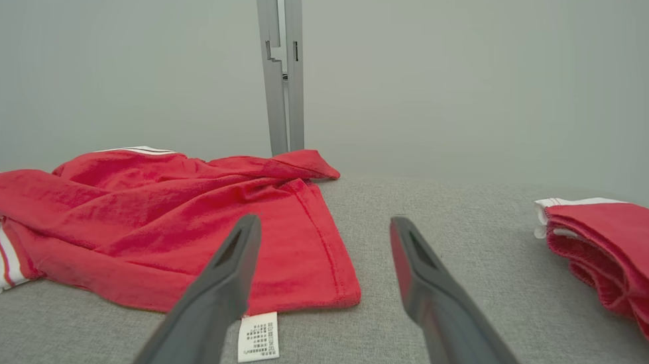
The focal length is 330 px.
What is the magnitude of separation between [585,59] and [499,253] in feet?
1.76

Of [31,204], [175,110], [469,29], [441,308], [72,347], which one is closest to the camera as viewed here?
[441,308]

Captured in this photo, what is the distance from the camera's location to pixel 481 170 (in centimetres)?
72.9

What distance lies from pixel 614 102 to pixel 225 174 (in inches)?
29.21

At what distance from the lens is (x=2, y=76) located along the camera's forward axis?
2.354 feet

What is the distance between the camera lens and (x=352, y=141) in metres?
0.73

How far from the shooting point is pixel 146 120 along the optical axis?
74.2 cm

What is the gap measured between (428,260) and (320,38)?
0.62m

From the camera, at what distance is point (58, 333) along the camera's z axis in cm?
20.8

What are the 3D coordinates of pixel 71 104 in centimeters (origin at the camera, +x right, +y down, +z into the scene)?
(-59.3, -18.2, 73.8)

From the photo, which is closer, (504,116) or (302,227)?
(302,227)

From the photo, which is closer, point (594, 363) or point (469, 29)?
point (594, 363)

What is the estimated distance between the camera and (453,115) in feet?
2.23

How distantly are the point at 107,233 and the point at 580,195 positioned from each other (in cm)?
52.7

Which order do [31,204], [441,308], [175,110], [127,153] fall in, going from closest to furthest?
[441,308] → [31,204] → [127,153] → [175,110]

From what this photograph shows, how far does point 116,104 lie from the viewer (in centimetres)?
73.0

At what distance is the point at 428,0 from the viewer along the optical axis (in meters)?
0.59

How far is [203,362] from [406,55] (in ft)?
2.17

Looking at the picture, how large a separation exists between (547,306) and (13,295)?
40.9cm

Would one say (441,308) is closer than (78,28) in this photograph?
Yes

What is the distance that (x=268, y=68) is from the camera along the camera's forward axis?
0.67 meters

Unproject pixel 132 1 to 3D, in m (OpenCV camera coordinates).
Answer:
(-0.376, -0.354, 0.629)

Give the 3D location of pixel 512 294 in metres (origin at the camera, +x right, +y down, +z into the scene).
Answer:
(0.144, 0.087, 0.249)
